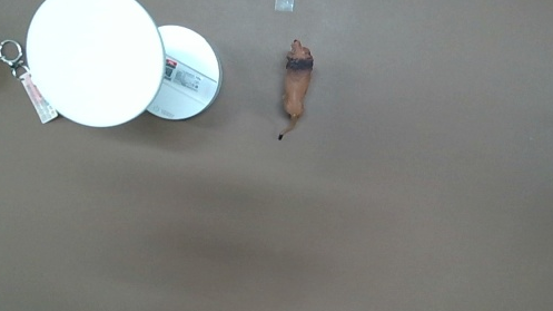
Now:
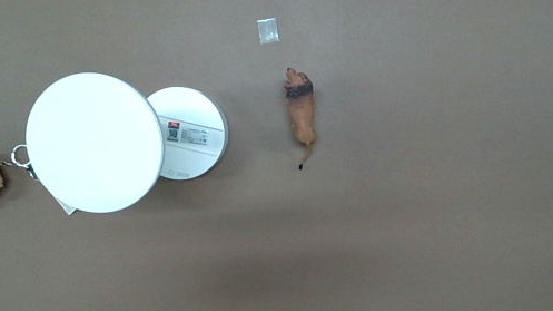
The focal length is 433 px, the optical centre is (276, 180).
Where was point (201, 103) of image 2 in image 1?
[203, 49]
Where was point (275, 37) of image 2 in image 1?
[290, 7]
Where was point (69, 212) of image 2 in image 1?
[44, 120]
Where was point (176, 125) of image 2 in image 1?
[173, 64]
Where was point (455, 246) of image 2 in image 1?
[400, 247]
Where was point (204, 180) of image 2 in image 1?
[185, 124]
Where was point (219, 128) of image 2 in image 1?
[214, 79]
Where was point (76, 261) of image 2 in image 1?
[39, 170]
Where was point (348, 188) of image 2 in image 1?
[319, 169]
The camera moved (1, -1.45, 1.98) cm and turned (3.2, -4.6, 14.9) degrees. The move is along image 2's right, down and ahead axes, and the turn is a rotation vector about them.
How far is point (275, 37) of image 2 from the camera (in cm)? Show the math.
In image 1: (290, 7)
Lens distortion: small
With the camera's turn undone = (290, 7) rotated by (-3.2, 4.6, -14.9) degrees = (283, 32)
Shift in x = 283 − 275 = 8 px, too small to triangulate
Depth by eye ≈ 55.3 cm
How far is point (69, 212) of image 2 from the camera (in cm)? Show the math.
In image 1: (44, 120)
Lens distortion: small
With the camera's turn undone = (44, 120) rotated by (-3.2, 4.6, -14.9) degrees = (83, 201)
Shift in x = 83 − 69 = 14 px
Pixels from centre = 83 − 276 = -193 px
Depth = (focal length × move right − pixels from centre × move ahead) ÷ shift = (433 × 1 − (-193) × 1.98) ÷ 14 = (433 − (-382.14)) ÷ 14 = 815.14 ÷ 14 = 58.2 cm
